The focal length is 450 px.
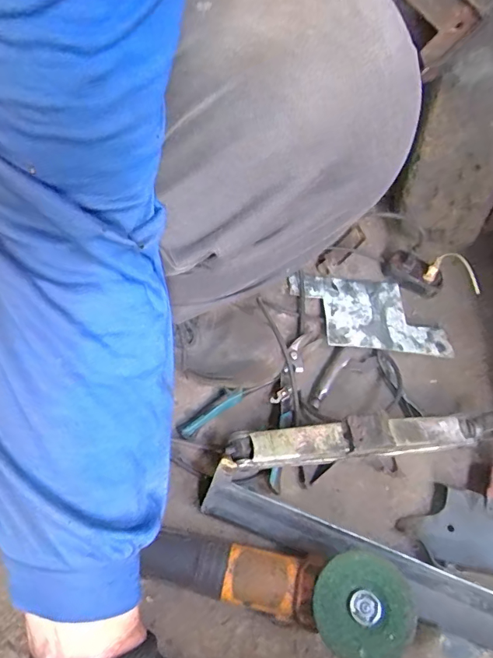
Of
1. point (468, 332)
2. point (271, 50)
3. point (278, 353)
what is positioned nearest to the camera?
point (271, 50)

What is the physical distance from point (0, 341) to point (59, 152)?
0.327 ft

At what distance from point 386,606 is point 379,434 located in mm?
173

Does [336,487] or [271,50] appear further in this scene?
[336,487]

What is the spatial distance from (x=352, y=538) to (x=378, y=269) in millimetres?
430

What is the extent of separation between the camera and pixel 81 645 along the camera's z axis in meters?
0.254

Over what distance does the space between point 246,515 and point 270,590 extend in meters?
0.094

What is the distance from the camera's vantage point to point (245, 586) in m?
0.469

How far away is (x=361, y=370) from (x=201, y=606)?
0.379 m

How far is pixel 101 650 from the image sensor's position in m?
0.253

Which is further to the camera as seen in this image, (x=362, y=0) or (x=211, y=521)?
(x=211, y=521)

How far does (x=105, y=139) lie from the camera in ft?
0.679

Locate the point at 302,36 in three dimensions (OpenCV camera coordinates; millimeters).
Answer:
(25, -129, 200)

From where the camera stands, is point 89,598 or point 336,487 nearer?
point 89,598

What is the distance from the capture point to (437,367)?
2.226 ft

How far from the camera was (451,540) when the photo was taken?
0.551 metres

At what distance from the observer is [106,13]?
17.3cm

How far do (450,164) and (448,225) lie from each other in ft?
0.300

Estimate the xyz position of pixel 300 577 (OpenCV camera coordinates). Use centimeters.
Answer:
(5.7, 26.0, 46.5)

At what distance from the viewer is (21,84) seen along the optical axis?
181 millimetres

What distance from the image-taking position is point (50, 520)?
0.240m

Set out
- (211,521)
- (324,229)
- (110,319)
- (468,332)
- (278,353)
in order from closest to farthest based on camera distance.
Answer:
(110,319) < (324,229) < (211,521) < (278,353) < (468,332)

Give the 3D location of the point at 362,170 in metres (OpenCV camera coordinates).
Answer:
(0.060, -0.082, 0.233)
